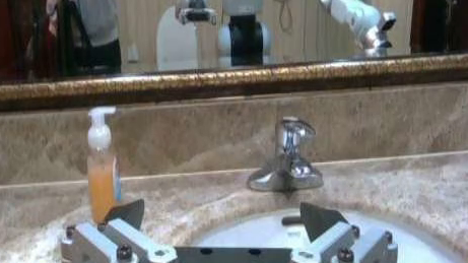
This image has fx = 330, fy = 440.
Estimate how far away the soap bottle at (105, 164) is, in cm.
56.9
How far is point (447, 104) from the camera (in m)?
0.734
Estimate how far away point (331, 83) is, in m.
0.713
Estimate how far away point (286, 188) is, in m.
0.666
